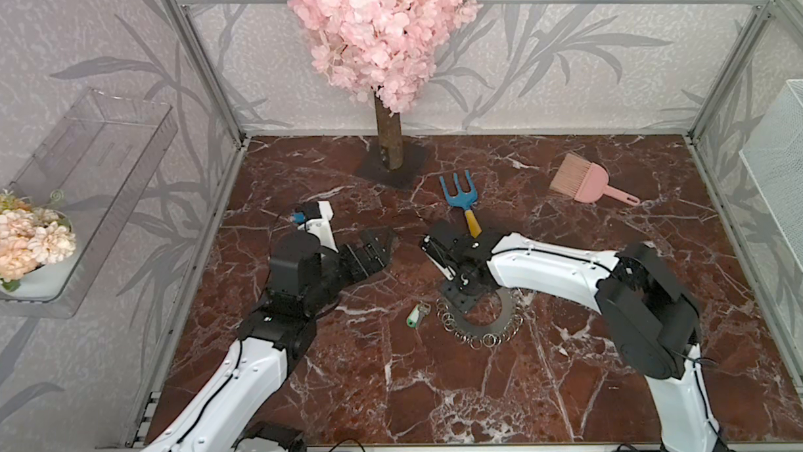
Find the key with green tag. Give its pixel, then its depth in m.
(421, 309), 0.930 m
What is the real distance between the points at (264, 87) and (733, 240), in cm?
112.5
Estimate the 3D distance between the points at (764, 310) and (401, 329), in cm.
71.9
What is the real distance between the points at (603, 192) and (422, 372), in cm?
56.6
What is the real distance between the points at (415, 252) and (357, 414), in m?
0.324
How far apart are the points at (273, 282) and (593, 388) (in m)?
0.575
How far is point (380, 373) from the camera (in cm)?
85.4
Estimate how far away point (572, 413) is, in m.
0.813
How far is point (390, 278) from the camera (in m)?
0.976
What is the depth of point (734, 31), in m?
1.051
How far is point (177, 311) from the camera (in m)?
0.981
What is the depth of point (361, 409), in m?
0.820
